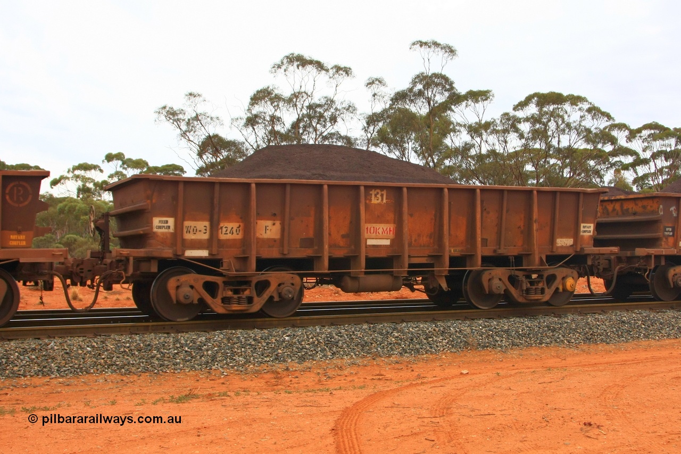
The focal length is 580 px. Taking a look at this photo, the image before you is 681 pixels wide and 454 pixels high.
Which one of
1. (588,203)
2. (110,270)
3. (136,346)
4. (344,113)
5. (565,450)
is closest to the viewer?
(565,450)

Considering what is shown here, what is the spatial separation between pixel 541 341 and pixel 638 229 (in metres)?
6.11

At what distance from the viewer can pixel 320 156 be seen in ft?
49.8

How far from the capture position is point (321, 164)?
14609 mm

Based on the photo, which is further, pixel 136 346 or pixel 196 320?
pixel 196 320

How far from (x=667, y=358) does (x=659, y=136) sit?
146 feet

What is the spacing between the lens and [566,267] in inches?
463

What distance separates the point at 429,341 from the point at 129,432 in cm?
503

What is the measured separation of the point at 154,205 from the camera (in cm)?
906

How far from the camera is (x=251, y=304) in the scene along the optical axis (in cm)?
963

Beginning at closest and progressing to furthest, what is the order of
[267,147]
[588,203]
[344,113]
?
[588,203], [267,147], [344,113]

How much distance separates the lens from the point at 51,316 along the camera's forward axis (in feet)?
32.9

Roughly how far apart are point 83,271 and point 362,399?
536 cm

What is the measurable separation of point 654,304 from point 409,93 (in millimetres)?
28779

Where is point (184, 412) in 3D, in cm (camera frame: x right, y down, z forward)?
(-145, 172, 536)

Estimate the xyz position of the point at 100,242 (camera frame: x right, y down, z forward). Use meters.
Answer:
(-4.31, 0.28, 10.38)

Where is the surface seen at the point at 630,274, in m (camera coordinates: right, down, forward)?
(6.98, 1.14, 13.91)

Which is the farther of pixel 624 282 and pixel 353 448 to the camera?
pixel 624 282

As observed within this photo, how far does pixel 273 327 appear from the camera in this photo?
9.41 metres

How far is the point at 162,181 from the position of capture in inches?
357

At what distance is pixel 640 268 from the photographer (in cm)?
1333

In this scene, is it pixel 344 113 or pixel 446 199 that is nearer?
pixel 446 199

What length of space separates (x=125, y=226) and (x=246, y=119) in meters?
28.8
